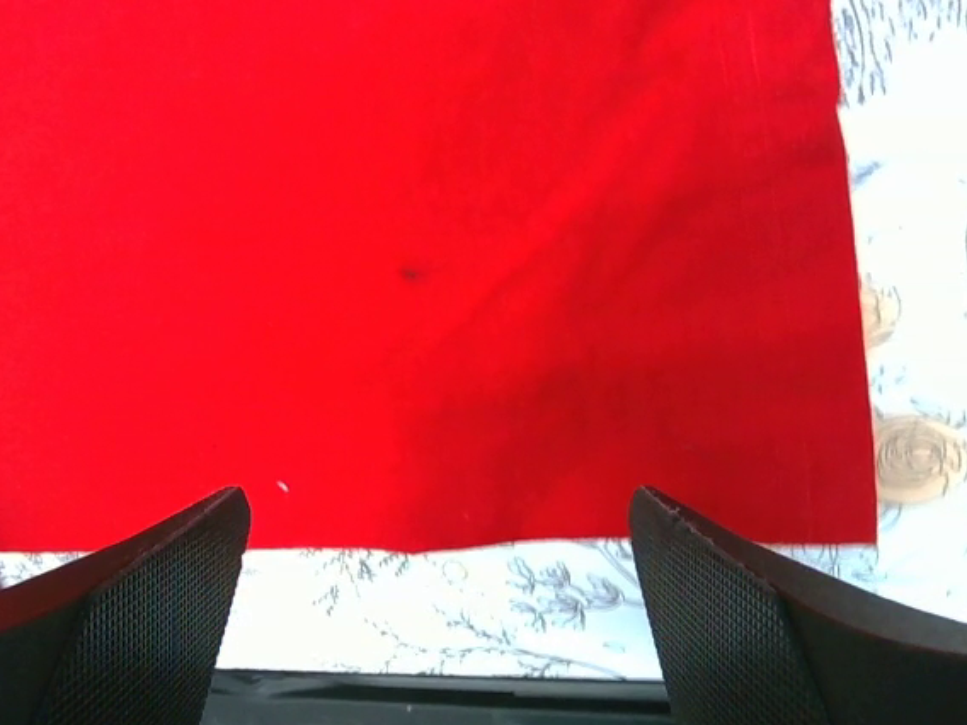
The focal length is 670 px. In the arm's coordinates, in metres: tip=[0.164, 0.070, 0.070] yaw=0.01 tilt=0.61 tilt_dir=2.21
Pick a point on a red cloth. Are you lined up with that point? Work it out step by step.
Red cloth: at (429, 273)
Spot straight below the gripper: (517, 408)
Offset right in the picture ~ -0.028 m
Offset up in the picture ~ 0.038 m
Picture right, in the arm's axes = (cos(yaw), sin(yaw)) = (cos(0.01), sin(0.01)) = (1.000, 0.010)
Picture up, in the arm's axes = (-sin(yaw), cos(yaw)) = (-0.010, 1.000)
Move = offset right * picture right + offset up * picture up = -0.028 * (1.000, 0.010) + 0.038 * (-0.010, 1.000) = (-0.028, 0.038) m
Target = tip + move = (0.164, 0.070) + (-0.028, 0.038) = (0.136, 0.108) m
Length of the move = sqrt((-0.028)**2 + 0.038**2) = 0.047 m
Lined up (within 0.02 m)? 0.047 >= 0.02, so no
